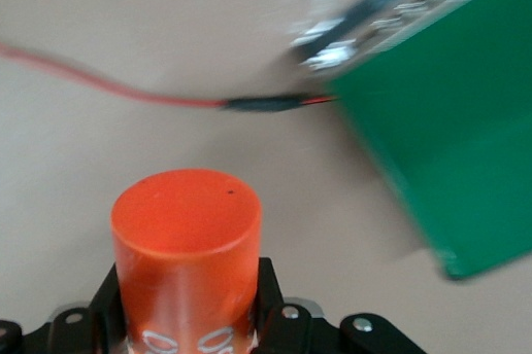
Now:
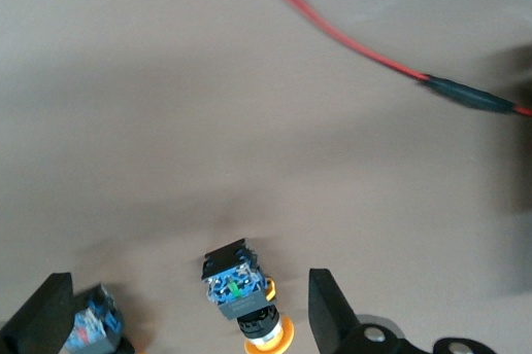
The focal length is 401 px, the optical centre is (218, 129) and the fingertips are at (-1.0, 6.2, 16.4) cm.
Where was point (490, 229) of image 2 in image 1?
[355, 202]
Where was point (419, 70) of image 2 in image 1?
[219, 98]
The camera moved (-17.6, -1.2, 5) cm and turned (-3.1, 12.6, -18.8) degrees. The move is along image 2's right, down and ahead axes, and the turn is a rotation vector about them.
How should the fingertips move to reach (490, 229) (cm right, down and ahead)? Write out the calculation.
Match in image 1: (355, 202)
Lens distortion: small
With the camera's turn undone = (355, 202) rotated by (3.1, -12.6, 18.8) degrees = (237, 202)
Shift in x = 237 - 490 = -253 px
Pixels from centre = 237 - 218 = 19 px
Depth = (focal length * move right - pixels from centre * move ahead) / shift = (401 * (-17.6) - 19 * 5) / (-253) = (-7057.6 - 95) / (-253) = -7152.6 / (-253) = 28.3 cm
Right of the camera ~ 19.4 cm
Down from the camera ~ 7.2 cm
Offset = (right, down, depth) - fingertips = (19.4, 7.2, 28.3) - (-1.0, 6.2, 16.4) = (20.4, 1.0, 11.9) cm
If I closed now, would that point be between the fingertips? no
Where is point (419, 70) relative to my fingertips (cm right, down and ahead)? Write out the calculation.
Match in image 1: (219, 98)
Lens distortion: small
With the camera's turn undone = (219, 98) rotated by (3.1, -12.6, 18.8) degrees = (145, 63)
Shift in x = 145 - 419 = -274 px
Pixels from centre = 145 - 218 = -73 px
Depth = (focal length * move right - pixels from centre * move ahead) / shift = (401 * (-17.6) - (-73) * 5) / (-274) = (-7057.6 - (-365)) / (-274) = -6692.6 / (-274) = 24.4 cm
Right of the camera = (x - centre x) * depth / focal length = (419 - 218) * 24.4 / 401 = 12.2 cm
Down from the camera = (y - centre y) * depth / focal length = (70 - 129) * 24.4 / 401 = -3.6 cm
Offset = (right, down, depth) - fingertips = (12.2, -3.6, 24.4) - (-1.0, 6.2, 16.4) = (13.2, -9.8, 8.0) cm
If I closed now, would that point be between the fingertips? no
